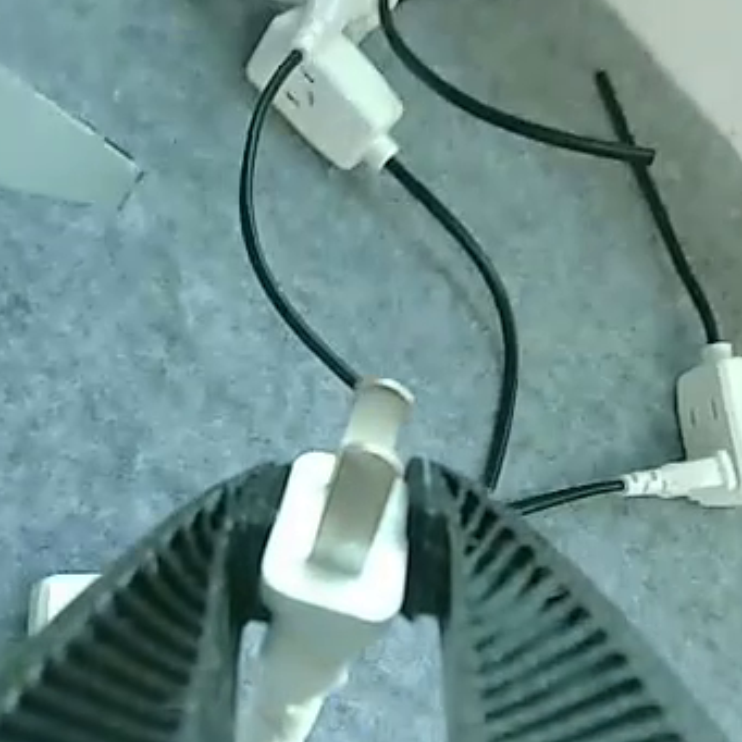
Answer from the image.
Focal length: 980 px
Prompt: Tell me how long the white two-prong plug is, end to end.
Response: 0.9 in

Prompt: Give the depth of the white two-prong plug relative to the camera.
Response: 4.3 in

